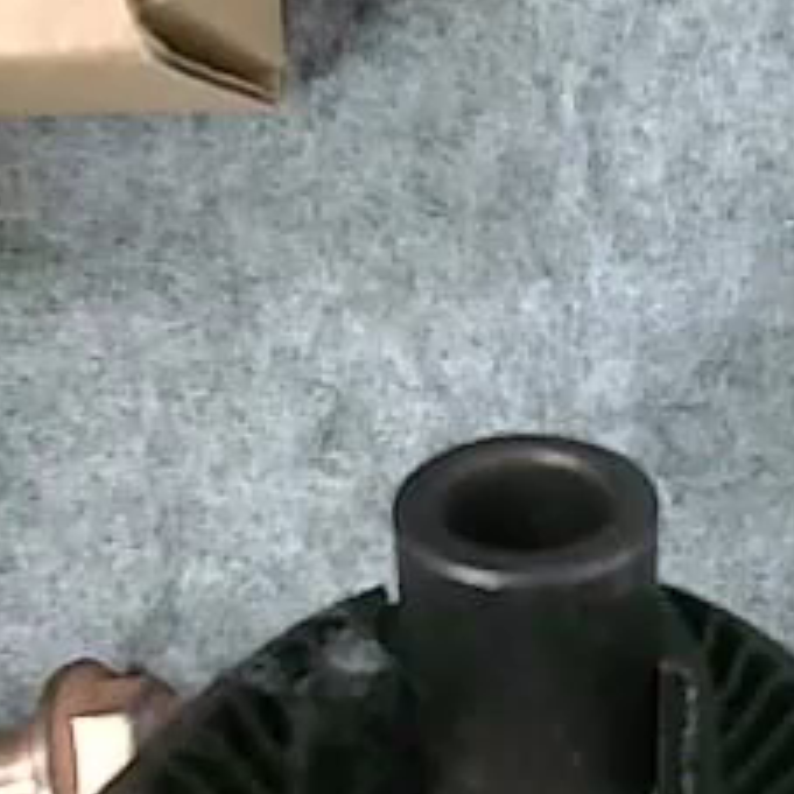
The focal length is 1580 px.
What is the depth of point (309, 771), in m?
0.108
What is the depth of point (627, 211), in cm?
15.6
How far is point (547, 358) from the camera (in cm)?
15.8
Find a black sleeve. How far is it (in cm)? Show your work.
Position in the image: (533, 568)
Opposite edges: (414, 690), (655, 690)
Size in pixels = 655 - 414 = 241 px
True size ≈ 1.8 cm
Depth = focal length × true size / size in pixels = 1580 × 1.8 / 241 = 11.8 cm
